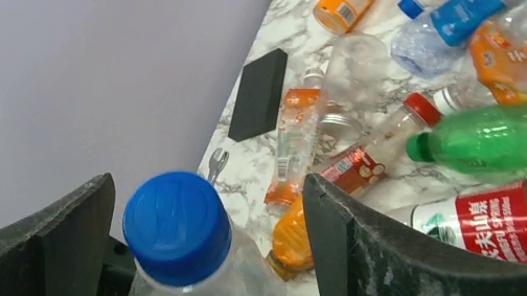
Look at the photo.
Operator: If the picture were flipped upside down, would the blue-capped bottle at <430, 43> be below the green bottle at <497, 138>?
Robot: Yes.
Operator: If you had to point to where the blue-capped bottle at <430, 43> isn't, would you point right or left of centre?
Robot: Left.
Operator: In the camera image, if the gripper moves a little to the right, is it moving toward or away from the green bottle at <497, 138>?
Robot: Toward.
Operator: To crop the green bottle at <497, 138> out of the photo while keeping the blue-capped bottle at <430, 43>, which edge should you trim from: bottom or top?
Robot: Bottom.
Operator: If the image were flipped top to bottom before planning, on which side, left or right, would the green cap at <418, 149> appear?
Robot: Right.
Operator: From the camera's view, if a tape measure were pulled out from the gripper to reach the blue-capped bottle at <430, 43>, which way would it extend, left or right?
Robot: Right.
